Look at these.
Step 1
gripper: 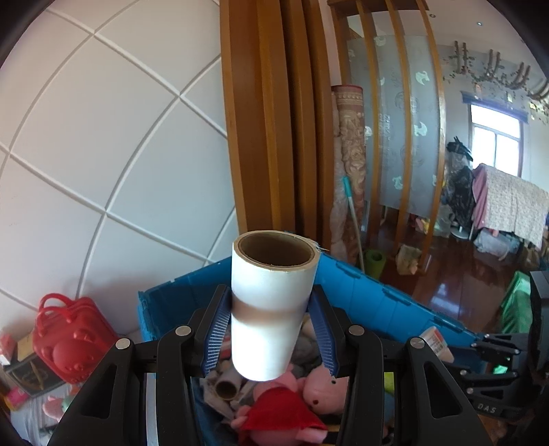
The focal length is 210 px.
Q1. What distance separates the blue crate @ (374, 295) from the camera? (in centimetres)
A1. ~36.5 cm

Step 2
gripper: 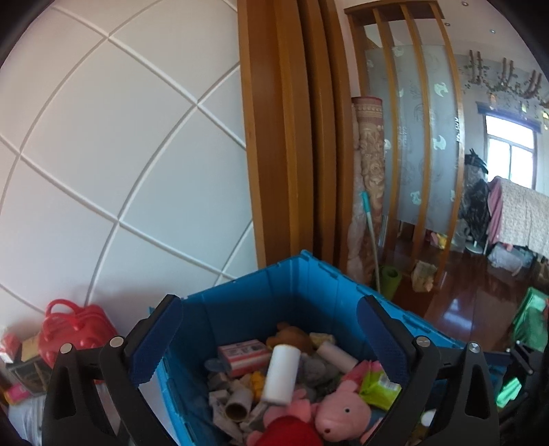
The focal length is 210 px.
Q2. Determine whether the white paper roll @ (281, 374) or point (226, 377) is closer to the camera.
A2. the white paper roll @ (281, 374)

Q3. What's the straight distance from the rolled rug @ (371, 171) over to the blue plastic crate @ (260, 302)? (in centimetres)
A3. ~88.1 cm

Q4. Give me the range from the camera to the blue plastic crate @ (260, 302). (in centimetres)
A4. ~51.7 cm

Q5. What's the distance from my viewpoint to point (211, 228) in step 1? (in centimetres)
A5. ~77.1 cm

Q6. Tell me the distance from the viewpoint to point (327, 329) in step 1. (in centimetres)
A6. ~7.9 cm

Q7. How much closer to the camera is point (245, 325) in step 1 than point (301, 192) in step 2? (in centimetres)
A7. 60.5 cm

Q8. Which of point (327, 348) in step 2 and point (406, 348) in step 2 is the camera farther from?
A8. point (327, 348) in step 2

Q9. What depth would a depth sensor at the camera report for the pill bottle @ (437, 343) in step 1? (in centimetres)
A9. ~14.2 cm

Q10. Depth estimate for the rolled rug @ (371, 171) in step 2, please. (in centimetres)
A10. ~98.7 cm

